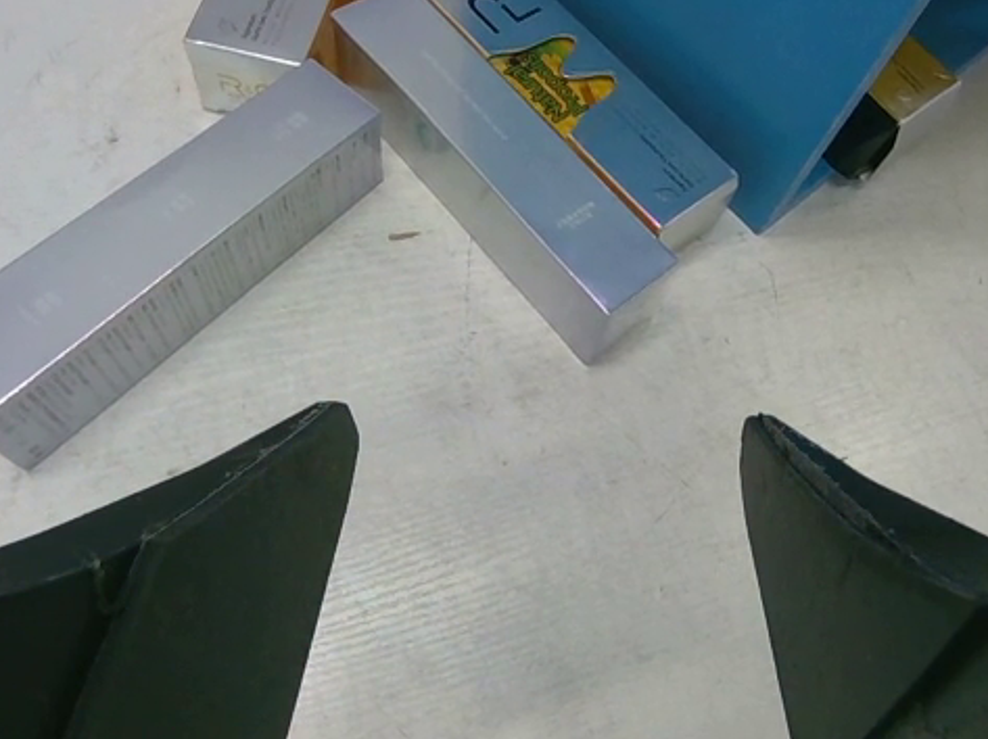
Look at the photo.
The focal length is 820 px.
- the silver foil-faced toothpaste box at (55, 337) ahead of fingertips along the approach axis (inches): 2.9
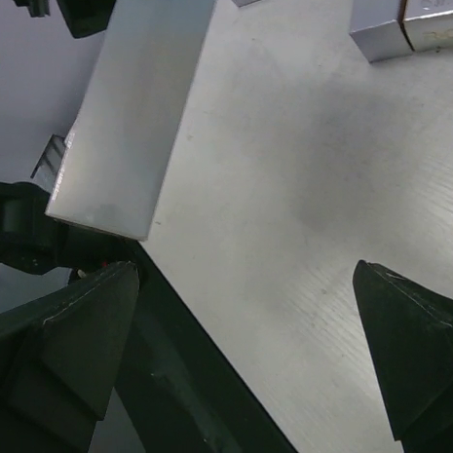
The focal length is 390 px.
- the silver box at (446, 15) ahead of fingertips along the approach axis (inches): 7.4
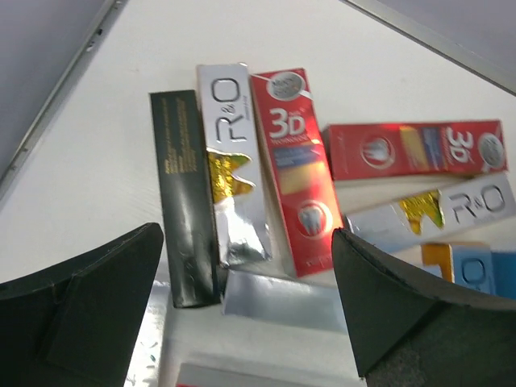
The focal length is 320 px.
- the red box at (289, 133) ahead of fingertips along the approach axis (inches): 6.1
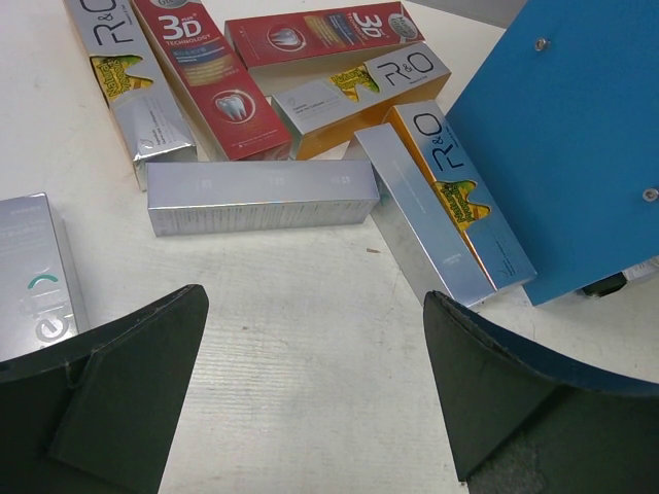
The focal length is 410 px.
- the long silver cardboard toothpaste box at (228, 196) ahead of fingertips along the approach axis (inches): 5.0
